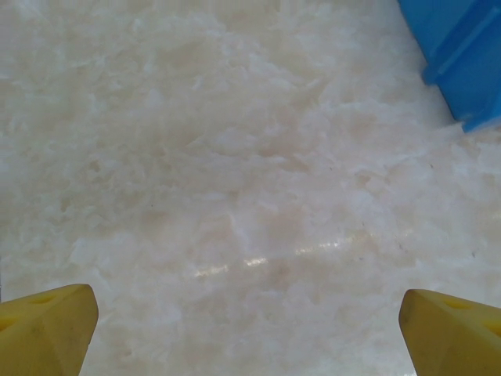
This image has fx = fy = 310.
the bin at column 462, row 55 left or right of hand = Right
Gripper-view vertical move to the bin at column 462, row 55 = Up
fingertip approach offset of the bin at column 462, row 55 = 19.5 centimetres
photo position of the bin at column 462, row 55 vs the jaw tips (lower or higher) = Higher
